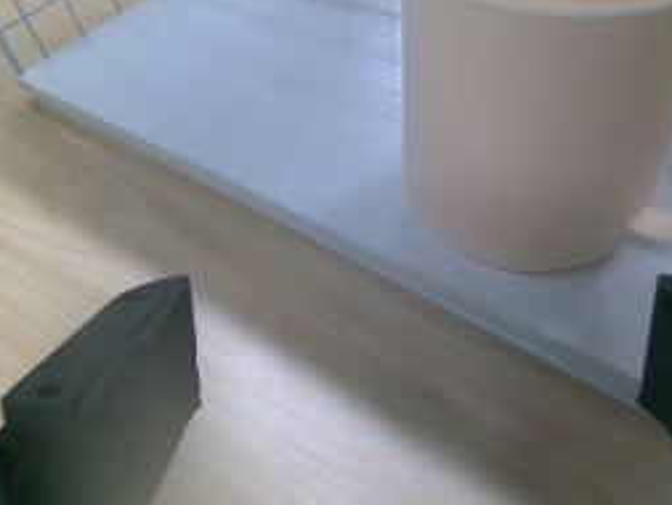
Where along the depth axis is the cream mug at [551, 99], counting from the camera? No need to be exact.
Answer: 13 centimetres
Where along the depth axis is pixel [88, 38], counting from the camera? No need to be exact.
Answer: 32 centimetres
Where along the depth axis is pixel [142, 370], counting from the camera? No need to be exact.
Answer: 8 centimetres
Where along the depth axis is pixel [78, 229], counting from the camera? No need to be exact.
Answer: 25 centimetres
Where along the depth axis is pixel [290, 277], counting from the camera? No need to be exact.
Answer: 22 centimetres
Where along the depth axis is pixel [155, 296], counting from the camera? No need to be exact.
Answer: 9 centimetres
